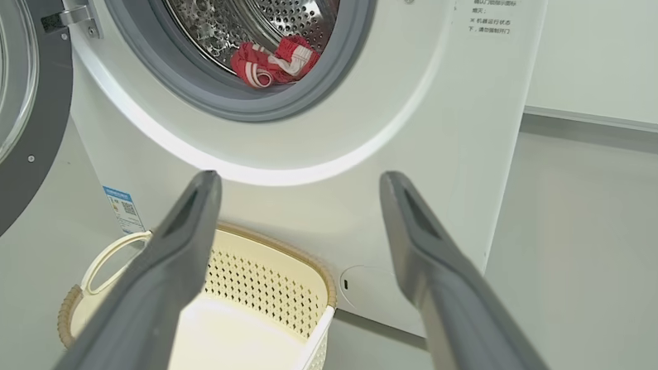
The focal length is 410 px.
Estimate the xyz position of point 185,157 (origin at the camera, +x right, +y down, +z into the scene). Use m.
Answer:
(-0.191, -0.037, 0.520)

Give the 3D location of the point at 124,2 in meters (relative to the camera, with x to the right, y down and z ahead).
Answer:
(-0.241, -0.215, 0.448)

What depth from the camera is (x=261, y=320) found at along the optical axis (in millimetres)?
584

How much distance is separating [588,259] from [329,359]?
0.459 meters

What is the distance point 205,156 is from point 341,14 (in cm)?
26.3

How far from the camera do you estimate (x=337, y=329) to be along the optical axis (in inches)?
23.33

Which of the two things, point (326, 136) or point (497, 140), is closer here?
point (497, 140)

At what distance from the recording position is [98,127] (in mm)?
548

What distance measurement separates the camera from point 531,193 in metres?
0.842

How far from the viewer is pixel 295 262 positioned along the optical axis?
0.522 metres

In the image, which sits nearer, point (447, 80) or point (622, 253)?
point (447, 80)

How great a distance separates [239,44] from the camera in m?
0.518

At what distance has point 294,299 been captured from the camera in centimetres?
54.5

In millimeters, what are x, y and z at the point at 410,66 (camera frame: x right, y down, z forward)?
(72, -107, 371)

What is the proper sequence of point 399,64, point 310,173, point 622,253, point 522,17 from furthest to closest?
point 622,253 > point 310,173 > point 399,64 > point 522,17

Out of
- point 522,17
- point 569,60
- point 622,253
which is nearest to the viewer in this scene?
point 522,17

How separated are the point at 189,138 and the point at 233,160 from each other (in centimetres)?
7.0

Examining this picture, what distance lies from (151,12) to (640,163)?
0.993m

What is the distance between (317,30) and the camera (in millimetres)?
491

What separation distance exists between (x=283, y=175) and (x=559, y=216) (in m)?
0.564

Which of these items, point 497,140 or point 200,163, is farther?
point 200,163

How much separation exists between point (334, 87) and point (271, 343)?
0.366 m

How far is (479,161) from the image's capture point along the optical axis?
385 millimetres
